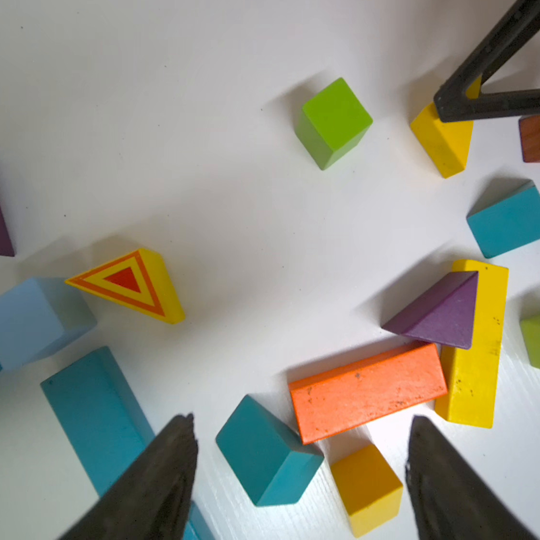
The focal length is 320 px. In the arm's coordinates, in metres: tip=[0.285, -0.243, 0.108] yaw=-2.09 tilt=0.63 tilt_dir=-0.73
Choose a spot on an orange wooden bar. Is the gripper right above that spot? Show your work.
Orange wooden bar: at (366, 392)
Spot straight below the gripper: (278, 366)
Offset right in the image: about 0.049 m
Offset up in the image: about -0.011 m
Image right, in the arm's axes = (cos(yaw), sin(yaw)) = (cos(-2.09), sin(-2.09)) = (-0.496, -0.868)
Image up, in the arm's axes = (-sin(yaw), cos(yaw)) = (0.868, -0.496)
Move = offset right * image right + offset up * image up = 0.049 * (-0.496, -0.868) + (-0.011) * (0.868, -0.496) = (-0.034, -0.037) m
New position = tip + move = (0.285, -0.243) + (-0.034, -0.037) = (0.251, -0.280) m
Distance to move = sqrt((-0.034)^2 + (-0.037)^2) = 0.050 m
Lined up (within 0.02 m)? 0.050 >= 0.02, so no
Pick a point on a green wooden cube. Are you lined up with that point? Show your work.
Green wooden cube: at (332, 122)
Spot straight below the gripper: (278, 366)
Offset right in the image: about 0.027 m
Offset up in the image: about 0.126 m
Image right, in the arm's axes = (cos(yaw), sin(yaw)) = (cos(-2.09), sin(-2.09)) = (-0.496, -0.868)
Image up, in the arm's axes = (-sin(yaw), cos(yaw)) = (0.868, -0.496)
Move = offset right * image right + offset up * image up = 0.027 * (-0.496, -0.868) + 0.126 * (0.868, -0.496) = (0.096, -0.086) m
New position = tip + move = (0.285, -0.243) + (0.096, -0.086) = (0.381, -0.329) m
Distance to move = sqrt(0.096^2 + (-0.086)^2) = 0.129 m
Lined up (within 0.02 m)? 0.129 >= 0.02, so no
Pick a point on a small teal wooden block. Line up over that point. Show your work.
Small teal wooden block: at (265, 452)
Spot straight below the gripper: (278, 366)
Offset right in the image: about -0.007 m
Offset up in the image: about -0.035 m
Image right, in the arm's axes = (cos(yaw), sin(yaw)) = (cos(-2.09), sin(-2.09)) = (-0.496, -0.868)
Image up, in the arm's axes = (-sin(yaw), cos(yaw)) = (0.868, -0.496)
Move = offset right * image right + offset up * image up = -0.007 * (-0.496, -0.868) + (-0.035) * (0.868, -0.496) = (-0.027, 0.023) m
New position = tip + move = (0.285, -0.243) + (-0.027, 0.023) = (0.258, -0.220) m
Distance to move = sqrt((-0.027)^2 + 0.023^2) = 0.035 m
Lined up already (within 0.02 m)? 0.035 >= 0.02, so no
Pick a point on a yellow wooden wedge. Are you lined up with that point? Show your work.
Yellow wooden wedge: at (441, 146)
Spot straight below the gripper: (278, 366)
Offset right in the image: about 0.100 m
Offset up in the image: about 0.124 m
Image right, in the arm's axes = (cos(yaw), sin(yaw)) = (cos(-2.09), sin(-2.09)) = (-0.496, -0.868)
Image up, in the arm's axes = (-sin(yaw), cos(yaw)) = (0.868, -0.496)
Move = offset right * image right + offset up * image up = 0.100 * (-0.496, -0.868) + 0.124 * (0.868, -0.496) = (0.058, -0.148) m
New position = tip + move = (0.285, -0.243) + (0.058, -0.148) = (0.343, -0.391) m
Distance to move = sqrt(0.058^2 + (-0.148)^2) = 0.159 m
Lined up (within 0.02 m)? 0.159 >= 0.02, so no
